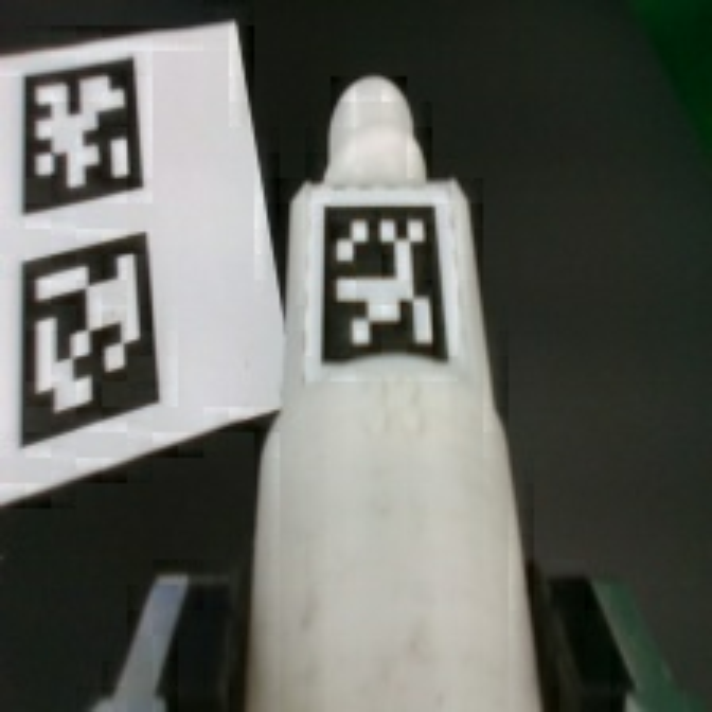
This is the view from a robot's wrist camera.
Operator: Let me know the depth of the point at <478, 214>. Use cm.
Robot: The point at <478, 214> sits about 23.7cm away.
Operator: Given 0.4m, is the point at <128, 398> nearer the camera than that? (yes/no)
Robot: yes
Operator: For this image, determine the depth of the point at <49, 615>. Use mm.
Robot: 160mm from the camera.
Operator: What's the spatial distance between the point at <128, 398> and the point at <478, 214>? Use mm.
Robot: roughly 157mm
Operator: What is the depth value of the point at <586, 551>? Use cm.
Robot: That's 19.1cm.
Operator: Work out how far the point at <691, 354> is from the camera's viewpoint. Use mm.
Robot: 226mm from the camera.
